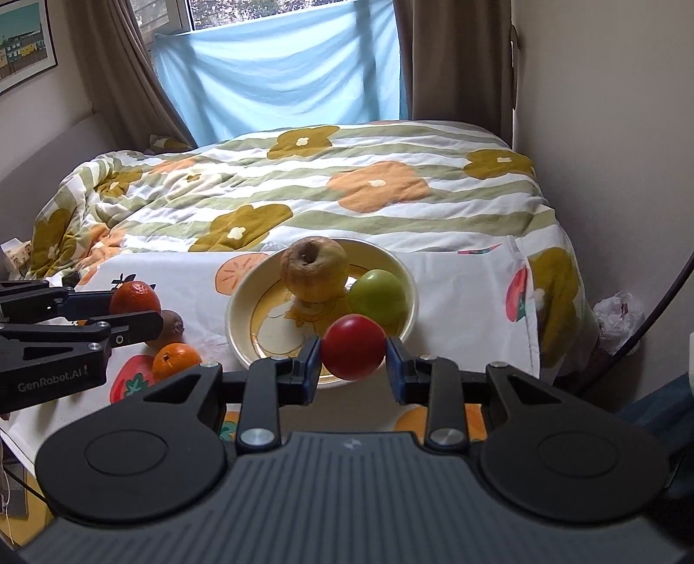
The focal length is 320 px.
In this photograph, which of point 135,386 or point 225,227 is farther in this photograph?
point 225,227

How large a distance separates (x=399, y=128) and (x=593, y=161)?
2.349 feet

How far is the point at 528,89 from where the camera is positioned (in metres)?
1.01

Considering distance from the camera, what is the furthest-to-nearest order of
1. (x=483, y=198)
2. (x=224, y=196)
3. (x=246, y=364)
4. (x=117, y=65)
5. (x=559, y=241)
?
1. (x=117, y=65)
2. (x=224, y=196)
3. (x=483, y=198)
4. (x=559, y=241)
5. (x=246, y=364)

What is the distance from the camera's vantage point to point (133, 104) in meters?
1.38

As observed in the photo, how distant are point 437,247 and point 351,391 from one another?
0.46 metres

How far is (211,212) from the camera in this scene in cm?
94.4

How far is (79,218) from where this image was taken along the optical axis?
899 mm

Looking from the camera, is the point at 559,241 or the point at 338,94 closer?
the point at 559,241

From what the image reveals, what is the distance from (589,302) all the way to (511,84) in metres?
0.95

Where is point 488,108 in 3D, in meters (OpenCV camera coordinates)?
(0.633, -0.725, 1.260)

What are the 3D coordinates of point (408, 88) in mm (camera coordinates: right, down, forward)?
(270, -832, 1333)

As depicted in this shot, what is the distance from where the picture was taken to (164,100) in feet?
4.60

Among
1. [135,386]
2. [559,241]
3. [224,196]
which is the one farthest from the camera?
[224,196]

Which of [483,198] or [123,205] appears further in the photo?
[123,205]

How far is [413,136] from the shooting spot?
1105 millimetres

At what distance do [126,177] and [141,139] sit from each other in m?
0.56

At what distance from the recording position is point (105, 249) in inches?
35.36

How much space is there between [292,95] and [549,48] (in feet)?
4.00

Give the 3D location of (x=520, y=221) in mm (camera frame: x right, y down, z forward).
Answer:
(405, -107, 690)

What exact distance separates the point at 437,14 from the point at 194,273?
1.32 meters

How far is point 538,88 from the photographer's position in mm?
924

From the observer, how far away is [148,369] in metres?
0.32
